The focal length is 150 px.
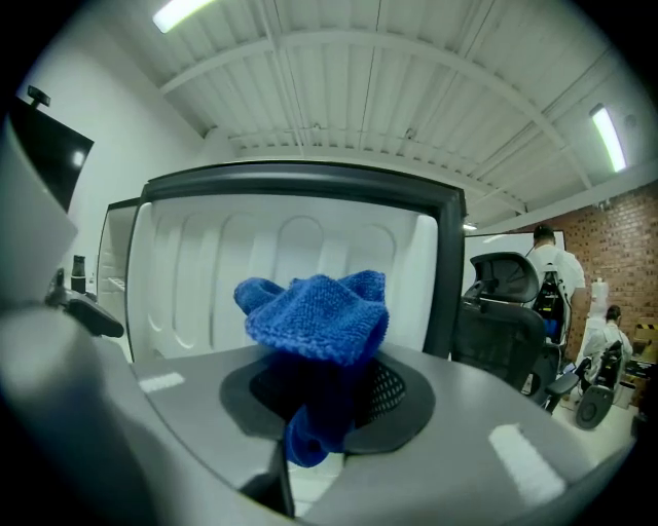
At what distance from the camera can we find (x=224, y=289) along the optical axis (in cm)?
13.1

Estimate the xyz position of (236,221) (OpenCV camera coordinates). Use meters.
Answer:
(-0.091, -0.037, 0.134)

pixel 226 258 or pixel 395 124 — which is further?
pixel 395 124

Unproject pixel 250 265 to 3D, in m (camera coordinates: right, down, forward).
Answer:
(-0.074, 0.005, 0.133)

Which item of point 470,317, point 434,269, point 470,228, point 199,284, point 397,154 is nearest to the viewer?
point 434,269

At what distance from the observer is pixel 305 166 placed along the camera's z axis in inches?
4.66

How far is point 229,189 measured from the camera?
5.01 inches

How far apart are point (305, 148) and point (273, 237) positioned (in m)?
2.501

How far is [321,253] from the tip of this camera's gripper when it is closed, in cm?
6.4

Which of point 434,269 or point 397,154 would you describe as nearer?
point 434,269

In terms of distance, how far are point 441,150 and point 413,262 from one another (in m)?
2.481

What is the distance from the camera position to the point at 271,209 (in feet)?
0.438

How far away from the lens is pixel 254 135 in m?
1.783

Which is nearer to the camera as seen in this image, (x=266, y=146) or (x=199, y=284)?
(x=199, y=284)

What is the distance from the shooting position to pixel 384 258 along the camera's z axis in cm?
12.9

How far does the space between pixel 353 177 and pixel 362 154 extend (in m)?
2.365

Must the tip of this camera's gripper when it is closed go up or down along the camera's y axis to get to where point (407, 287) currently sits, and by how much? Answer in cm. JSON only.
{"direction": "up", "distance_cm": 3.0}

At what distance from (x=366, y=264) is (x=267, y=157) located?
106.67 inches

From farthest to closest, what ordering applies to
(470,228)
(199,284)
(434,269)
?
(470,228) → (199,284) → (434,269)

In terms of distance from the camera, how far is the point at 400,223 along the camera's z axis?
0.413 ft

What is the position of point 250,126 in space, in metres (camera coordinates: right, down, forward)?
(-1.131, -1.854, 1.621)

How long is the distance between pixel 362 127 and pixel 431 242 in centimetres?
218.7

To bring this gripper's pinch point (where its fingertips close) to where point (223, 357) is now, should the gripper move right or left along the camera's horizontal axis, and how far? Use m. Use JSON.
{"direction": "left", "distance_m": 0.042}

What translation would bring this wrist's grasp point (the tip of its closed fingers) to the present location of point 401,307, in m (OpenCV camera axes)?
(0.065, -0.013, 0.014)

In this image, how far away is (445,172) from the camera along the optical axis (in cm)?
186.2

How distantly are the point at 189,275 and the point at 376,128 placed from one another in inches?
88.46

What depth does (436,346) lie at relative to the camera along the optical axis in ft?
0.333
